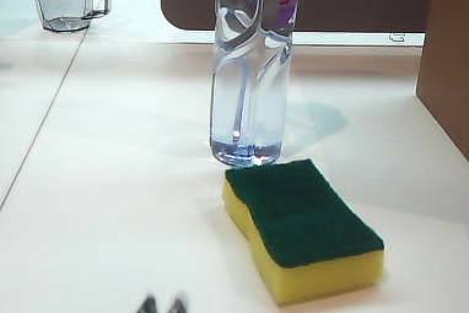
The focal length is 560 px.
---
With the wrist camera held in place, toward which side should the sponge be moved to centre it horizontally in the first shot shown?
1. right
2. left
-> 2. left
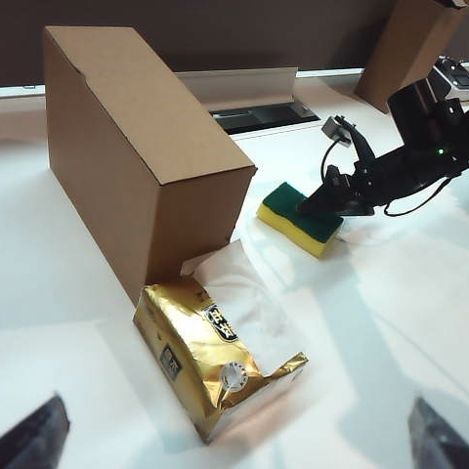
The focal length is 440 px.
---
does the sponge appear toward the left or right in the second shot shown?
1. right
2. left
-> 1. right
